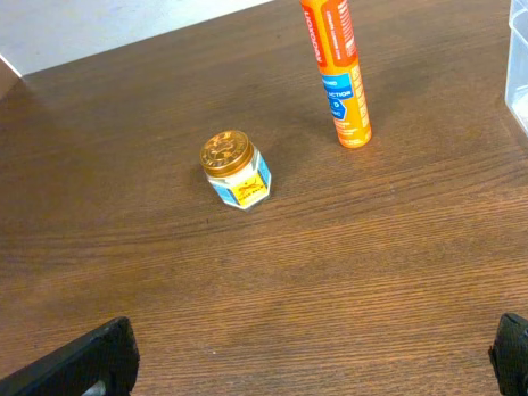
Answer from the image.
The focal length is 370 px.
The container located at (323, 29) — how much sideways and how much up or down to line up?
right 0.3 cm, up 7.0 cm
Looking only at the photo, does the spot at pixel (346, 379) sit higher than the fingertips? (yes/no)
no
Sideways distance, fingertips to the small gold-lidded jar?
left 6.1 cm
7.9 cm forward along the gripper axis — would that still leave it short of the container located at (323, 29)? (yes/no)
yes
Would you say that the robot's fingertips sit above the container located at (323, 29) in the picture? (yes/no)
no
